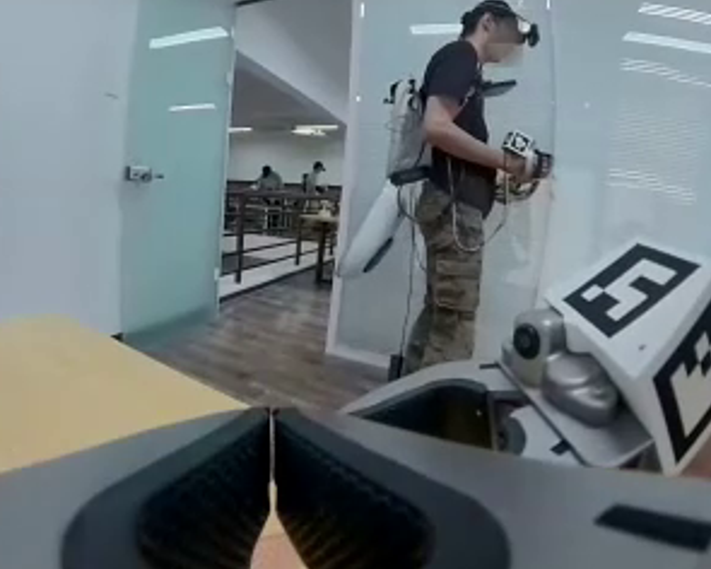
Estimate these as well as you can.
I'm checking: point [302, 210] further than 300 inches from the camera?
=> No.
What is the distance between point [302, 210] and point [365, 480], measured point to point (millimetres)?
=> 3758 millimetres.
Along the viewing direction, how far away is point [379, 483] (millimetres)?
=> 74 millimetres.
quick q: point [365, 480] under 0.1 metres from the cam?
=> Yes.
